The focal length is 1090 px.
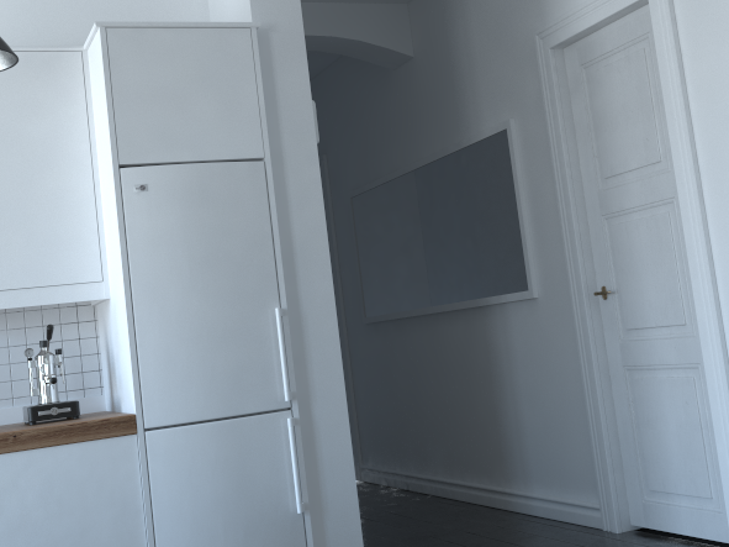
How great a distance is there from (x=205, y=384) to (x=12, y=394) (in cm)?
96

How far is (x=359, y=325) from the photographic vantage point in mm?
7999

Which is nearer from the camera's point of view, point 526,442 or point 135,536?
point 135,536

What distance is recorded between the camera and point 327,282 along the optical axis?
14.7 feet

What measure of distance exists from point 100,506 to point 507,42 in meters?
3.18

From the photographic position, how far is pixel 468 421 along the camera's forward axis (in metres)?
6.54

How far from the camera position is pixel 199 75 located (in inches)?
168

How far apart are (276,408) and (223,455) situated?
27 cm

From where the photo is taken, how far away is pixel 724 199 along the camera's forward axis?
4.30m

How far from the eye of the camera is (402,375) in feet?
24.2

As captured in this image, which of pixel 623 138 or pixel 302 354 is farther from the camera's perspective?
pixel 623 138

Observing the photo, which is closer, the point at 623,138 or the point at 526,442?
the point at 623,138

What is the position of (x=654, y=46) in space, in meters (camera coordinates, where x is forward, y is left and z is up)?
(4.68, -1.27, 0.99)

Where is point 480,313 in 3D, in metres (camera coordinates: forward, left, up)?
(6.27, -0.67, -0.22)

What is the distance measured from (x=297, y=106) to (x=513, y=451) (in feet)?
8.34

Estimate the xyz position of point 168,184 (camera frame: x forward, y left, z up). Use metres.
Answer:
(4.17, 0.75, 0.34)

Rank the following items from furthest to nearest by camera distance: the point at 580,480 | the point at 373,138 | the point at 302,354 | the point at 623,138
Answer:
the point at 373,138
the point at 580,480
the point at 623,138
the point at 302,354

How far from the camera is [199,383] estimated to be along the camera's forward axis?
4.14 m

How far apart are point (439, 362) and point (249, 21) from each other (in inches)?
117

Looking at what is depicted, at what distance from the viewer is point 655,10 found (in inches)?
178

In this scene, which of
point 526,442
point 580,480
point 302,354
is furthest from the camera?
point 526,442

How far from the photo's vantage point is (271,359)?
4.27 metres

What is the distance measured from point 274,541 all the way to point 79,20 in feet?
7.94
